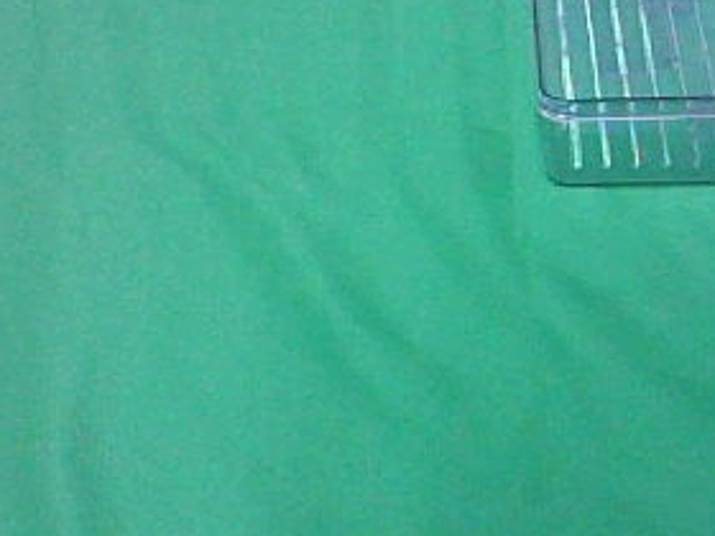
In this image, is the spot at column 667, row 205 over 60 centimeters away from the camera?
no
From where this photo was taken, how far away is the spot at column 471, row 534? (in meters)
~0.38 meters
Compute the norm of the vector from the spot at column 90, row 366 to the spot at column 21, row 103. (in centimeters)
~13 centimeters
